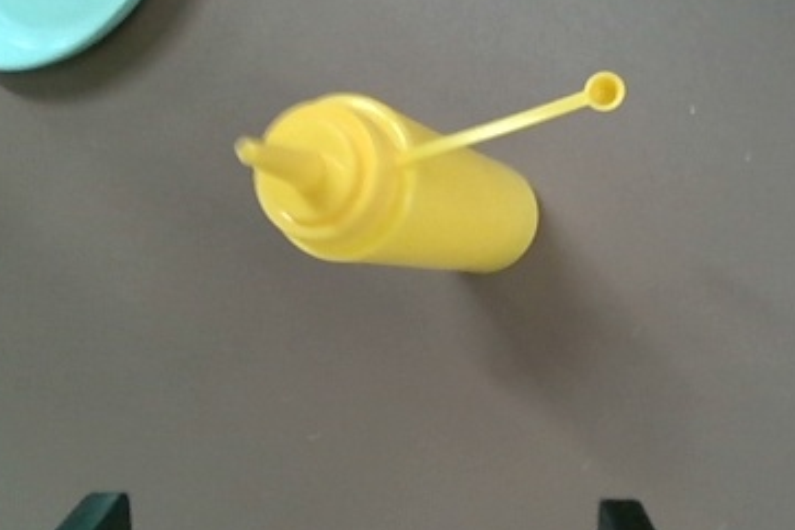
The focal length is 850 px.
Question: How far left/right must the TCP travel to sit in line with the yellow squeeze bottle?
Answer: Looks like 0.7 centimeters left.

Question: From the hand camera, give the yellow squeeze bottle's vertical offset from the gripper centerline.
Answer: Offset is 6.2 centimeters up.

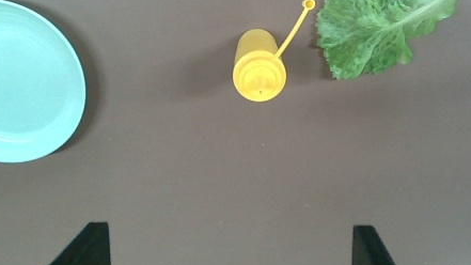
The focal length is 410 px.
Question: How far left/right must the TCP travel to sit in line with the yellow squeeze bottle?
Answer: Looks like 0.9 centimeters right.

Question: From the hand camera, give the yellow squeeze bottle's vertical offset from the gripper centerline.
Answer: Offset is 5.2 centimeters up.

